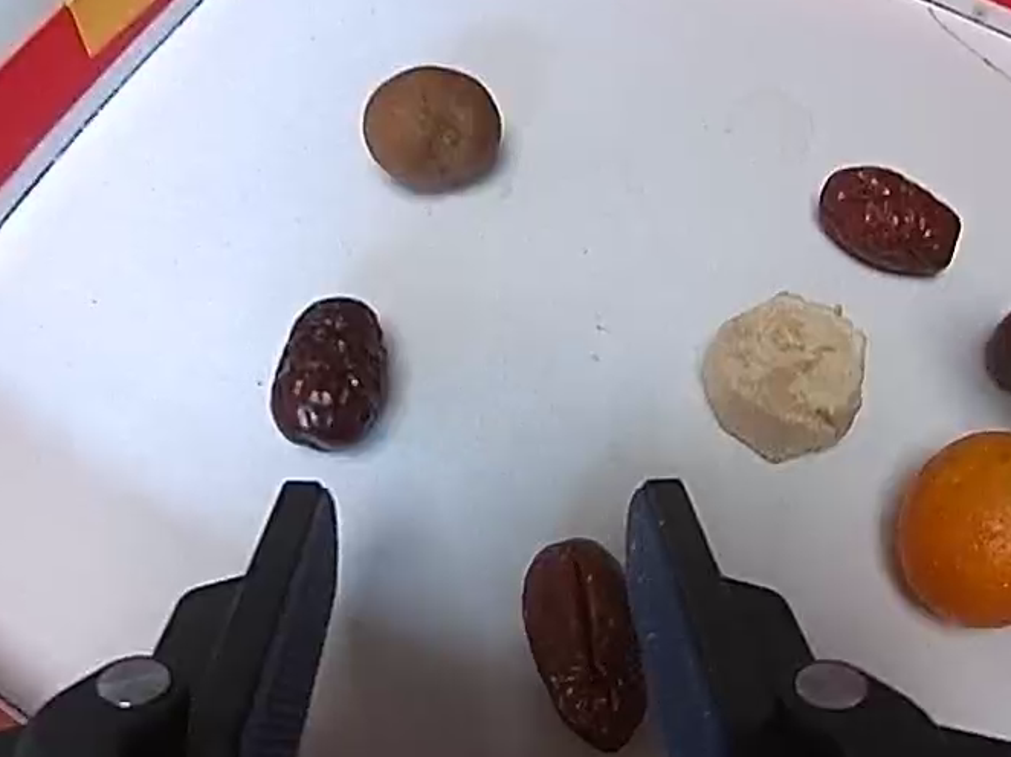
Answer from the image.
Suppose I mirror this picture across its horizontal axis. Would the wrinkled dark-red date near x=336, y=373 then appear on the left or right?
Left

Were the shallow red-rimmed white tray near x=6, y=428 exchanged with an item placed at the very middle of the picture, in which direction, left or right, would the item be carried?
Left

